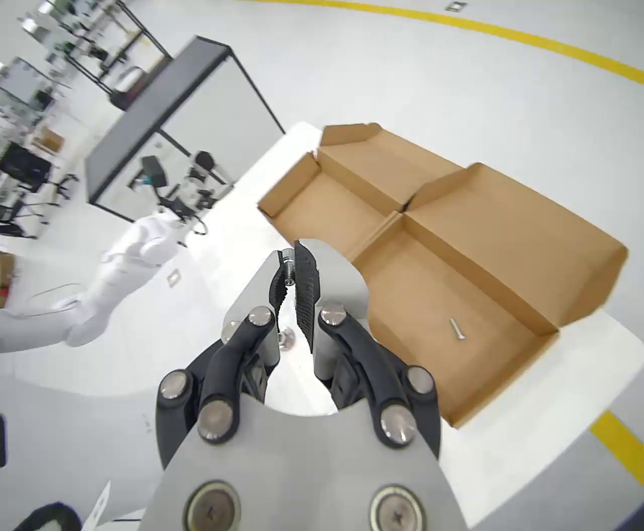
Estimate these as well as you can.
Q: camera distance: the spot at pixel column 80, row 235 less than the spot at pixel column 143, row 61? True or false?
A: True.
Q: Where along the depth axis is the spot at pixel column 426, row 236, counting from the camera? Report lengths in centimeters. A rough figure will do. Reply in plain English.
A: The camera is 47 centimetres from the spot at pixel column 426, row 236.
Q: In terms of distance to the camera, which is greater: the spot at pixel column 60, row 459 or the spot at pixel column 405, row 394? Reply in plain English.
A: The spot at pixel column 60, row 459 is the more distant one.
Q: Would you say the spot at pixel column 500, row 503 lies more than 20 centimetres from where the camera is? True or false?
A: True.
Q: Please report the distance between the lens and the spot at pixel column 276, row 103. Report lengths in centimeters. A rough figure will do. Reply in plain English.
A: I'd estimate 213 centimetres.
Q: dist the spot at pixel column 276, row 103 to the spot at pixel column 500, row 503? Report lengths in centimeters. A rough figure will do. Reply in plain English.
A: Straight line: 260 centimetres.
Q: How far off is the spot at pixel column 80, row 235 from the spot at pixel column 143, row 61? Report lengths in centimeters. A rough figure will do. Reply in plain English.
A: Best guess: 257 centimetres.
